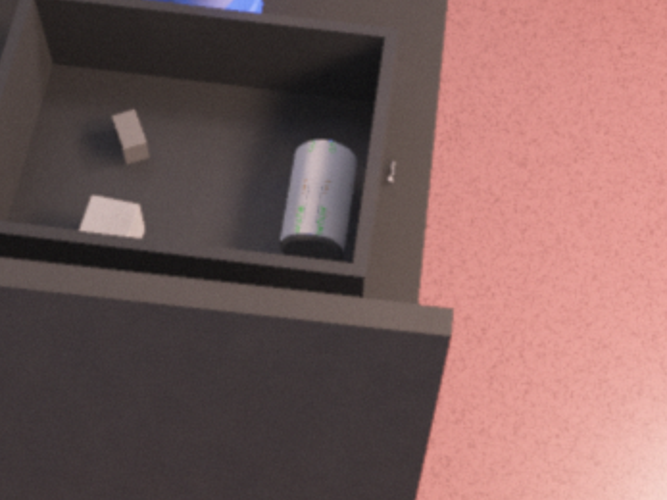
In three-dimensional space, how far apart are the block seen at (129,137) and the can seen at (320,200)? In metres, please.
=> 0.23 meters
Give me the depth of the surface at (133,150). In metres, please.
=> 1.40 meters
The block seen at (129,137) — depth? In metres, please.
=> 1.40 meters
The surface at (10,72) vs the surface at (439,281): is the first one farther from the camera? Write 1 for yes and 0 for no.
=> 0
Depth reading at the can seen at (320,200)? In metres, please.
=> 1.32 meters
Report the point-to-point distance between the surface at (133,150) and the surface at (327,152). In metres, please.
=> 0.22 meters
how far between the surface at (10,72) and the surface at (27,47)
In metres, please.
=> 0.06 meters
